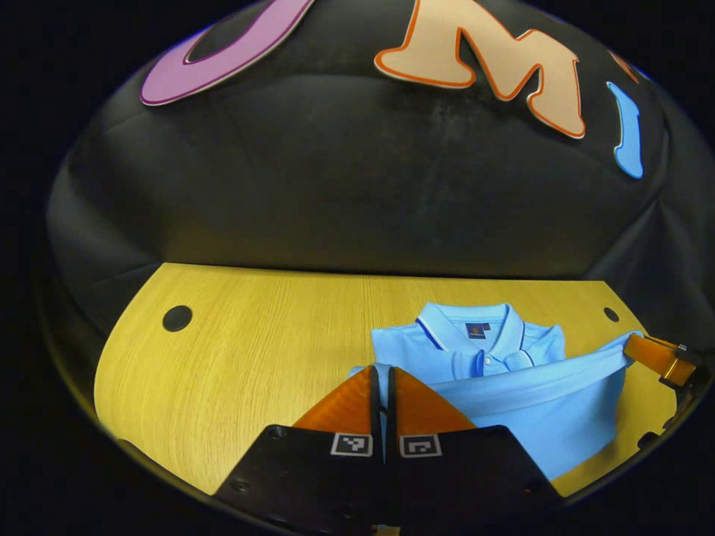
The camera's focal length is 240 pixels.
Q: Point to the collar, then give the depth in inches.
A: (470, 327), 11.5 inches
